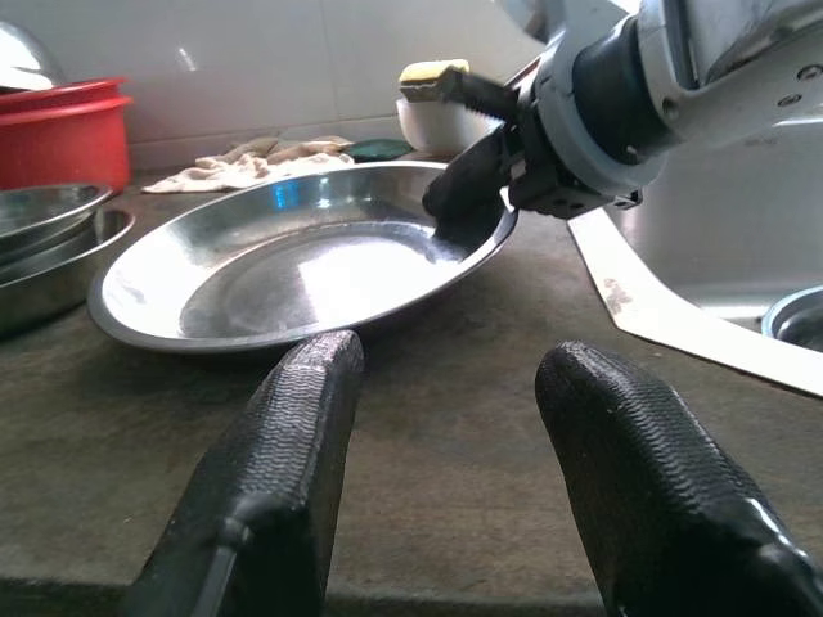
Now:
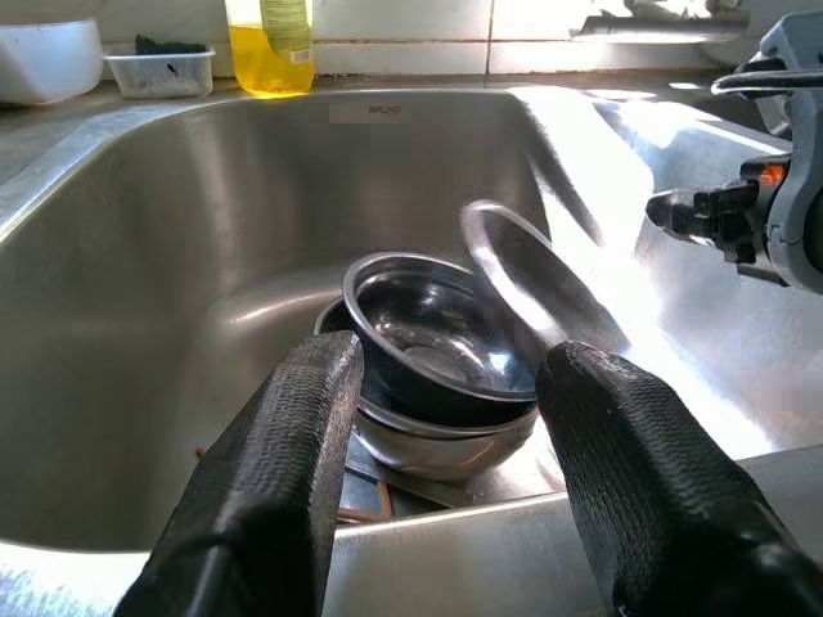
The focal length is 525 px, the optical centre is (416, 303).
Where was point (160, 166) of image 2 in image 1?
hidden
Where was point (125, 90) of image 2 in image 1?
hidden
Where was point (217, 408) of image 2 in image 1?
hidden
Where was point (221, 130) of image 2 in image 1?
hidden
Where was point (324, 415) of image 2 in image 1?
on the gripper
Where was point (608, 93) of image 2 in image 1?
out of view
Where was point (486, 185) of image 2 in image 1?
out of view
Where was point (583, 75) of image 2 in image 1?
out of view
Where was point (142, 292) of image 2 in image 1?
hidden
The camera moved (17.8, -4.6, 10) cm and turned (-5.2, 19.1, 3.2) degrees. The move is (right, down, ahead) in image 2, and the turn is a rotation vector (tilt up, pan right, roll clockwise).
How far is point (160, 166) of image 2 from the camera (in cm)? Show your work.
Match in image 1: hidden, so can't triangulate
Depth ≈ 37.7 cm
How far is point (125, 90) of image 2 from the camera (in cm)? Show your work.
Match in image 1: hidden, so can't triangulate
Depth ≈ 42.3 cm
